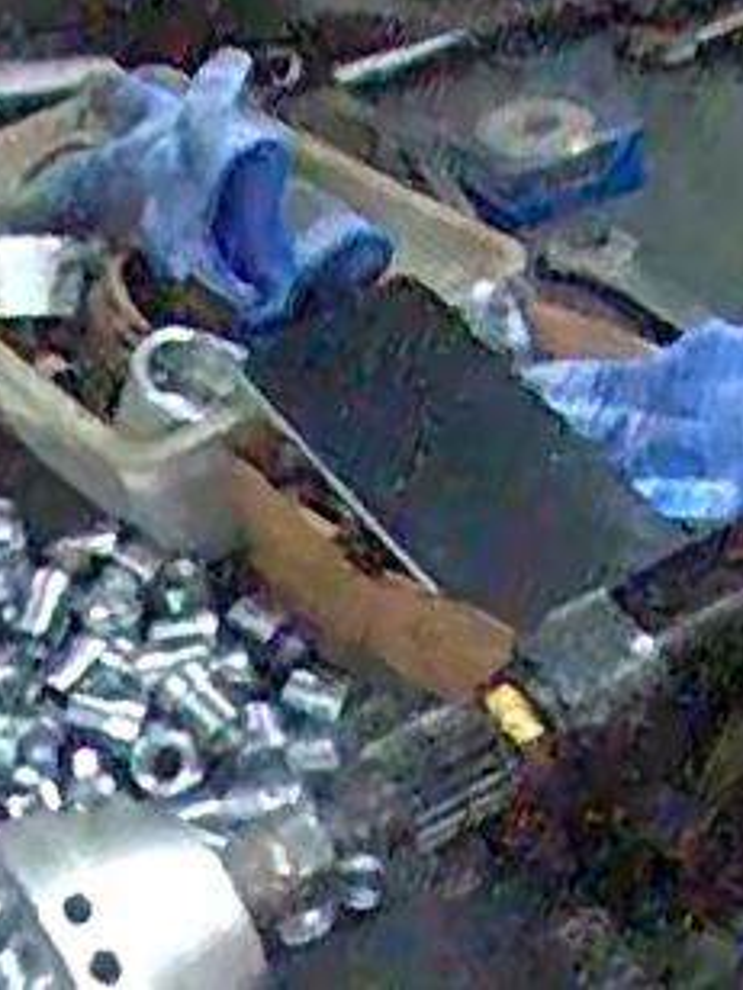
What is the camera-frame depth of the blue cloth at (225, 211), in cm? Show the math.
Edge pixels: (90, 108), (394, 252)
Actual size parallel to the image plane ≈ 12.8 cm
Apparent size = √((394 − 90)² + (252 − 108)²) = 336 px
Focal length ≈ 1790 px
Depth = focal length × actual size ÷ apparent size = 1790 × 12.8 ÷ 336 = 68.2 cm
